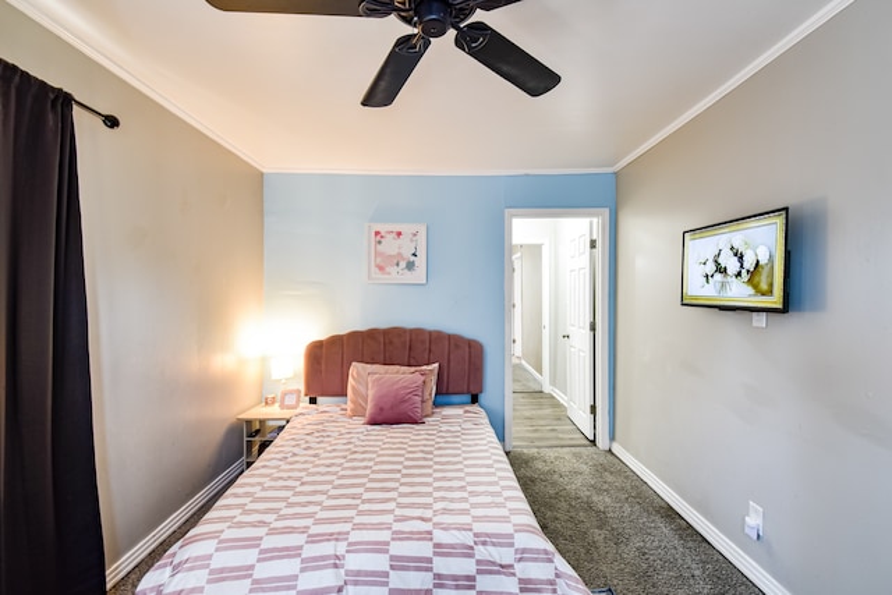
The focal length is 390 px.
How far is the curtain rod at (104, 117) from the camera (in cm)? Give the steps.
Edges: (73, 103), (120, 125)
Actual size ≈ 24.0 cm
Apparent size = √((120 - 73)² + (125 - 103)²) = 52 px
Distance from the camera = focal length × actual size / apparent size = 390 × 24.0 / 52 = 180.0 cm
